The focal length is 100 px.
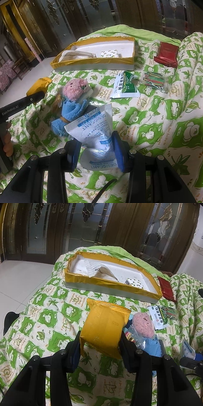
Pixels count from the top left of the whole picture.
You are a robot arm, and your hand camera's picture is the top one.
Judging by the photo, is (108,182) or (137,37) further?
(137,37)

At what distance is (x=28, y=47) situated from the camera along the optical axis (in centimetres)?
168.0

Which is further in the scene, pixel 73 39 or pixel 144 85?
pixel 73 39

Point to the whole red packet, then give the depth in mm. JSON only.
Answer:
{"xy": [166, 54], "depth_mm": 230}

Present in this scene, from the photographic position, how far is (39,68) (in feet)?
5.968

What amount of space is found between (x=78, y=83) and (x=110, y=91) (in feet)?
0.247

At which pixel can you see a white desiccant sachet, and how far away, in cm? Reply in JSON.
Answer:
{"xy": [94, 129], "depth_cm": 9.7}

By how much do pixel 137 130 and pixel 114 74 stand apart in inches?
6.42

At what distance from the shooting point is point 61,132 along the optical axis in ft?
0.524

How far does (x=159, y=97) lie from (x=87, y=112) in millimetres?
149

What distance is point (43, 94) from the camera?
18.9cm

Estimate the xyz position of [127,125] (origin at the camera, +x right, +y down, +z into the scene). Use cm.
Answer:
(4.8, 4.3, 16.6)

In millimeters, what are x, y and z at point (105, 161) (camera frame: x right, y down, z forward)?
(6, 69, 94)

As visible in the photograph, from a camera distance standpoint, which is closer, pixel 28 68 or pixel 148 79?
pixel 148 79

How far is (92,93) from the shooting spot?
0.737ft

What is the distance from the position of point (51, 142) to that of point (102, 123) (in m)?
0.144

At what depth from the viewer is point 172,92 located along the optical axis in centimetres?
13.9

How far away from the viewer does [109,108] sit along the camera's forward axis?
123mm

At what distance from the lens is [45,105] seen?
0.795ft
